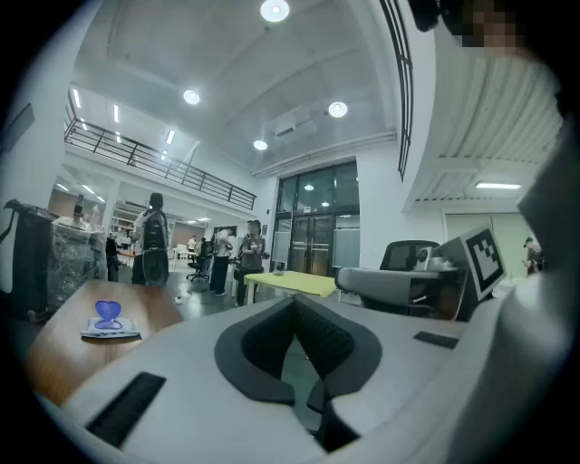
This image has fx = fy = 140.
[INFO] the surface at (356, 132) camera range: 12.1 feet
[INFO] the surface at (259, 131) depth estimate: 14.2 feet
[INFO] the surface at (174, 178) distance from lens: 11.3 feet
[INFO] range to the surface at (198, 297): 7.1 feet
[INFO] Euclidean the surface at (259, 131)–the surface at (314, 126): 6.5 feet
